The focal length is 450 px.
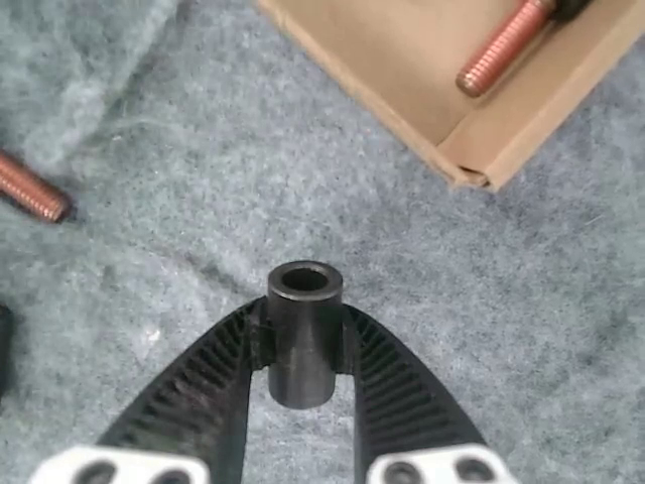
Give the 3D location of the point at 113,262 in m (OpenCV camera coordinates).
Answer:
(-0.070, 0.006, 0.145)

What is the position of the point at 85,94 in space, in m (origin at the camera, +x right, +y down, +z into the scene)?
(-0.075, -0.045, 0.138)

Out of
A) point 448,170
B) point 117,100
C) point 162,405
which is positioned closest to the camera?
point 162,405

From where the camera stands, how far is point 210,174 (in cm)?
14.3

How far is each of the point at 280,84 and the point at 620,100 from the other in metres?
0.107

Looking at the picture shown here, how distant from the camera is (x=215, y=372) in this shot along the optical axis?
0.314ft

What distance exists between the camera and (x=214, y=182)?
0.471 ft

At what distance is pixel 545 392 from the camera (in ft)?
0.510

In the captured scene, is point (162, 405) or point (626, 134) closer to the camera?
point (162, 405)

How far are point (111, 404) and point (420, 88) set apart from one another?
144 millimetres

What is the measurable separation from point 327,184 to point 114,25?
0.079 meters

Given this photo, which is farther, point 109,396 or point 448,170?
point 109,396

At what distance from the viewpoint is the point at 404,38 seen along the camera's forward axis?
0.451ft

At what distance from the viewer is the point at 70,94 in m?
0.138

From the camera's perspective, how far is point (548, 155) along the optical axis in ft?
0.477

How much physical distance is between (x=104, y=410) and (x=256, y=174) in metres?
0.094

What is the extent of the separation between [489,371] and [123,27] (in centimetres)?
15.9

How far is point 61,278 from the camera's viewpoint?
0.477 feet

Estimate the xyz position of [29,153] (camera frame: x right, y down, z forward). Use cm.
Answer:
(-9.3, -2.7, 14.0)

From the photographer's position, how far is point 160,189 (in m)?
0.143

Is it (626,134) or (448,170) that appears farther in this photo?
(626,134)

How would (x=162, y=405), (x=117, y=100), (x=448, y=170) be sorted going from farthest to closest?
(x=117, y=100), (x=448, y=170), (x=162, y=405)

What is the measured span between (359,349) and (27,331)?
112mm
